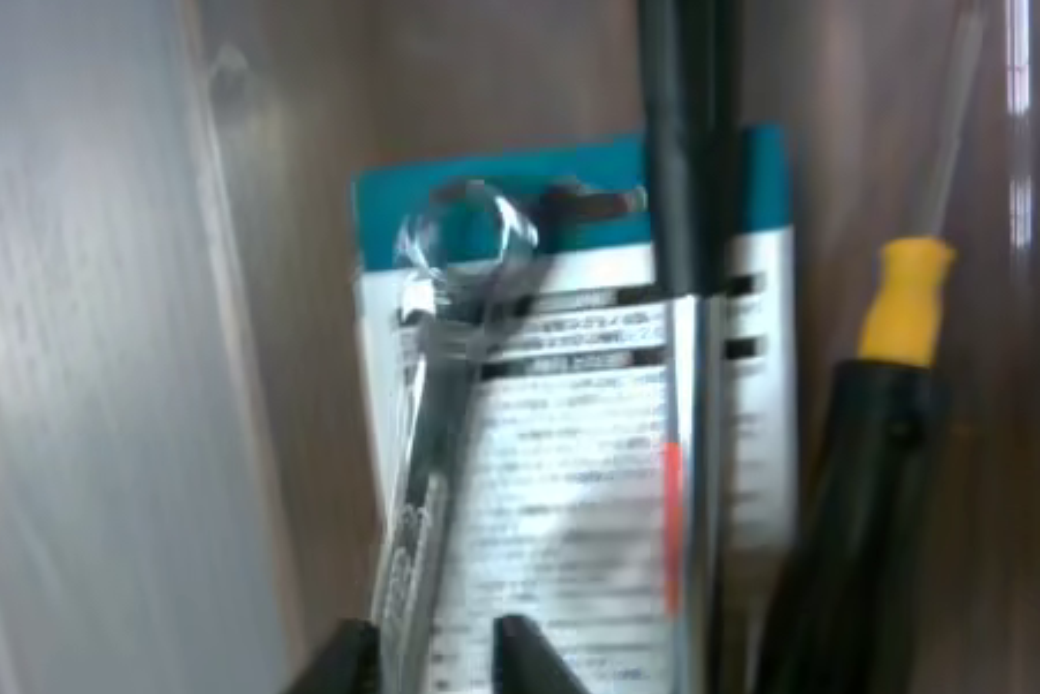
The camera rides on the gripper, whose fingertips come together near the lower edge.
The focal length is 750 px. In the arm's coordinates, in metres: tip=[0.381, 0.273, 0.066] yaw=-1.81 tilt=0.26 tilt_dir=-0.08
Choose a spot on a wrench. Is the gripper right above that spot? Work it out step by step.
Wrench: pixel (430, 430)
Spot straight below the gripper: (433, 543)
Offset right in the image ≈ -0.001 m
Offset up in the image ≈ 0.021 m
Image right, in the arm's axes = (cos(yaw), sin(yaw)) = (cos(-1.81), sin(-1.81)) = (-0.237, -0.972)
Image up, in the arm's axes = (-sin(yaw), cos(yaw)) = (0.972, -0.237)
Move = offset right × image right + offset up × image up = -0.001 × (-0.237, -0.972) + 0.021 × (0.972, -0.237) = (0.021, -0.004) m
Goal = tip + move = (0.381, 0.273) + (0.021, -0.004) = (0.402, 0.269) m
Length of the move = √(0.021² + (-0.004)²) = 0.021 m
Lined up (within 0.02 m)? 0.021 ≥ 0.02, so no
